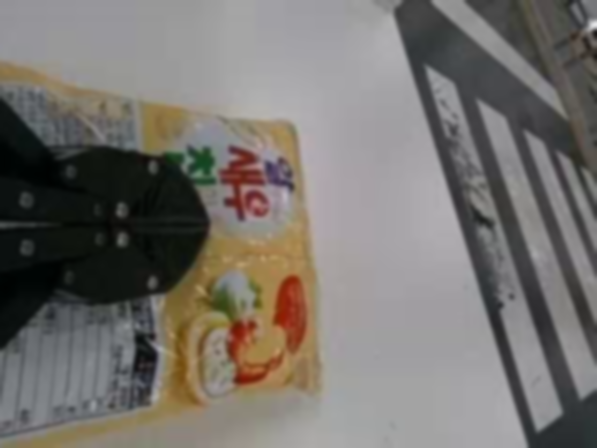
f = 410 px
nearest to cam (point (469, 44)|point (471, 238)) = Point (471, 238).
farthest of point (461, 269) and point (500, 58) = Point (500, 58).
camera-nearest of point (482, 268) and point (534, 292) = Point (482, 268).
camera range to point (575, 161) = 4.8 m.
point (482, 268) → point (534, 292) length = 0.7 m.
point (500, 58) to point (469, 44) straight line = 0.8 m.
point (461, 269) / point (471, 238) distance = 1.9 m.
